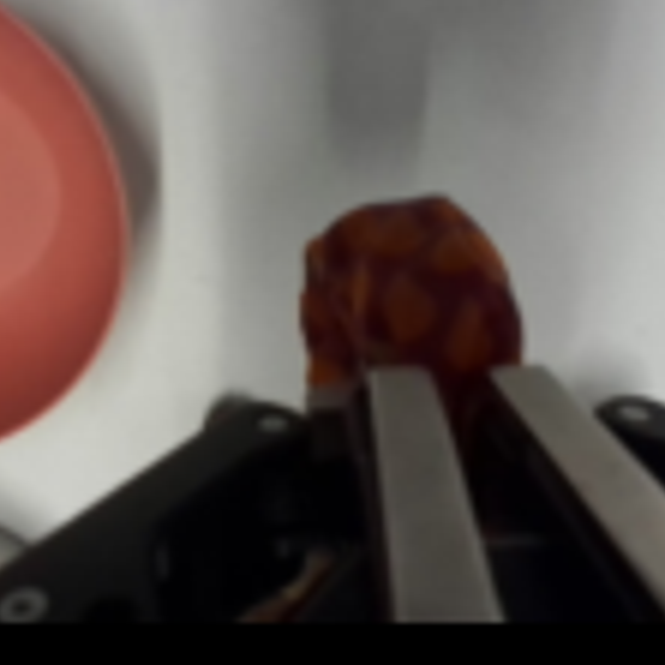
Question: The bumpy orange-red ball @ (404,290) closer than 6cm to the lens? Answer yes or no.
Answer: No.

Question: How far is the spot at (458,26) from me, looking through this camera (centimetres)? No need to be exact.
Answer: 26cm or so.

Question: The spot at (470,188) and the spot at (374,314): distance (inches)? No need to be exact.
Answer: Close to 7in.

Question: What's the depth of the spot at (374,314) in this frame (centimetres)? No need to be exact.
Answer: 13cm, roughly.

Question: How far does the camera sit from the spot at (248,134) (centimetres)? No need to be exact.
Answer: I'd estimate 27cm.

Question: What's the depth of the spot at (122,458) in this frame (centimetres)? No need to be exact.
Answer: Looks like 32cm.

